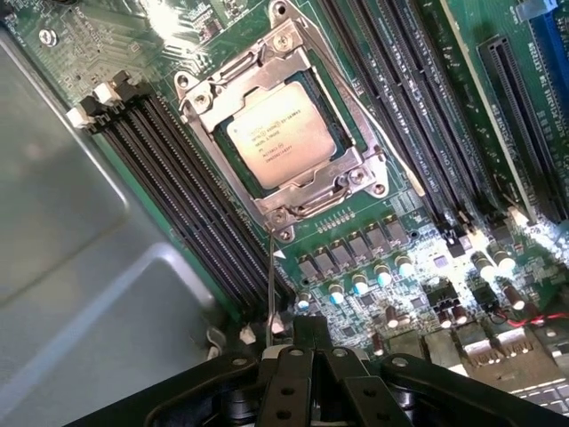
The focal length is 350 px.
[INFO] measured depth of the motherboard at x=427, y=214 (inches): 7.1
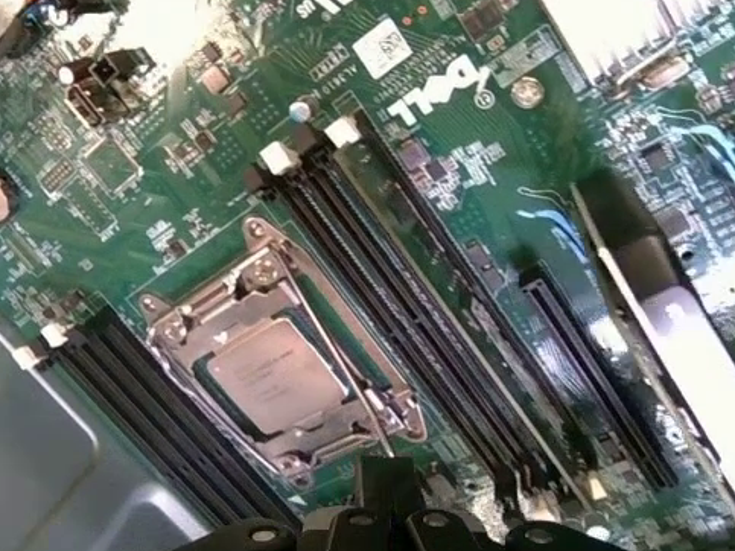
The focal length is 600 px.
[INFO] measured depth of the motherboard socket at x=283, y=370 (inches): 8.4
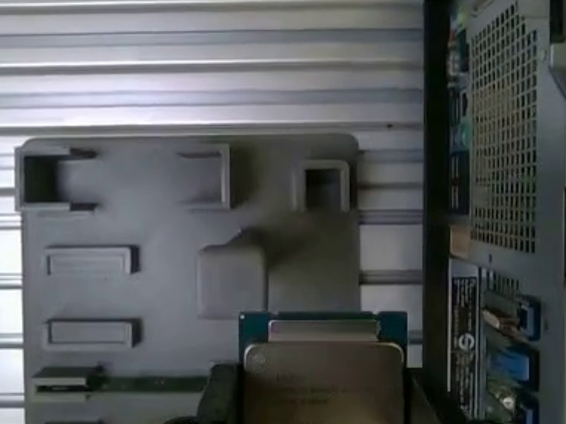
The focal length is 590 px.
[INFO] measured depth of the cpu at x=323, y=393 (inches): 5.8
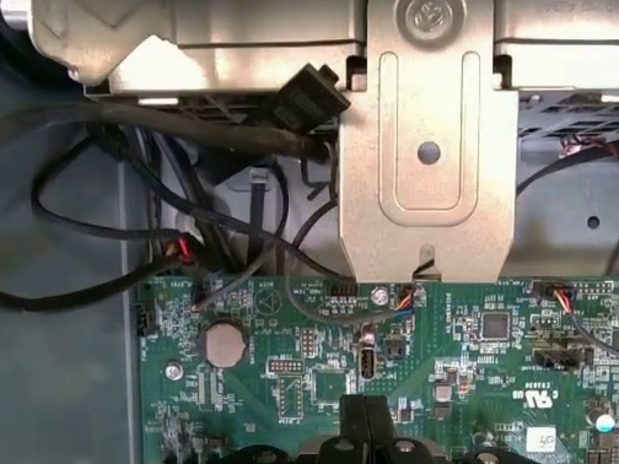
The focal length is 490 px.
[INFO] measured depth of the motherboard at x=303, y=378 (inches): 8.6
